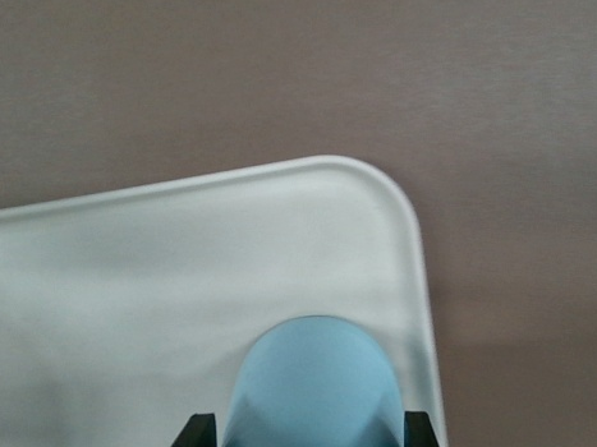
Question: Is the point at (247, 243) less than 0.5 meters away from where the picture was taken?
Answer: Yes

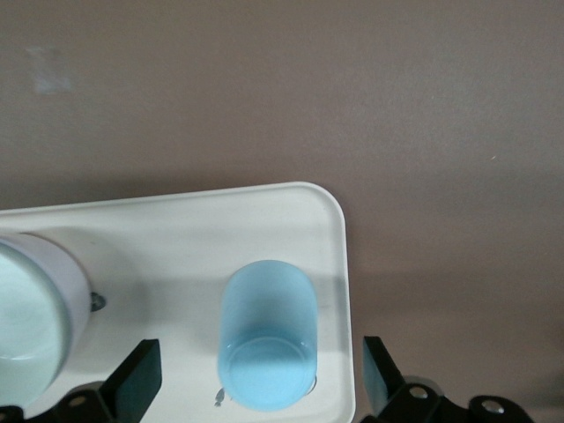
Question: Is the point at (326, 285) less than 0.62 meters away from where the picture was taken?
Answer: Yes

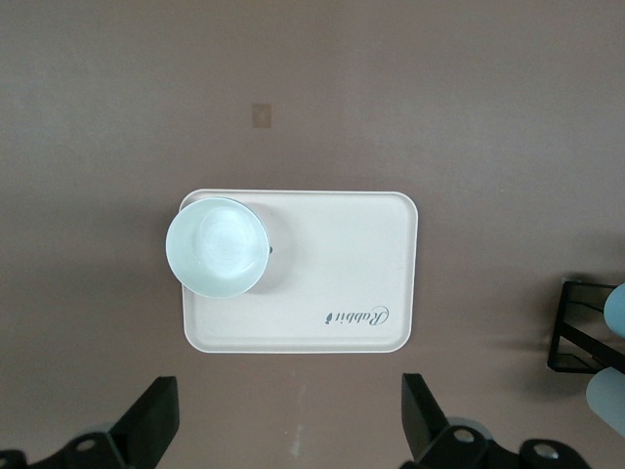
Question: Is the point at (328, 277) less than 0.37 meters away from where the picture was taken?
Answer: No

